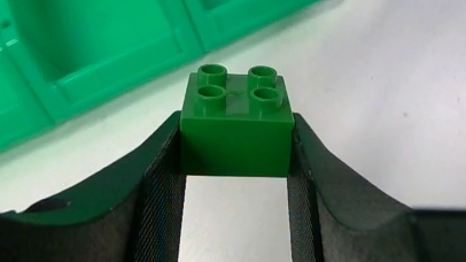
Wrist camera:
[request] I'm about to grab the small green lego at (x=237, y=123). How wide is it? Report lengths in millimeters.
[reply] 32
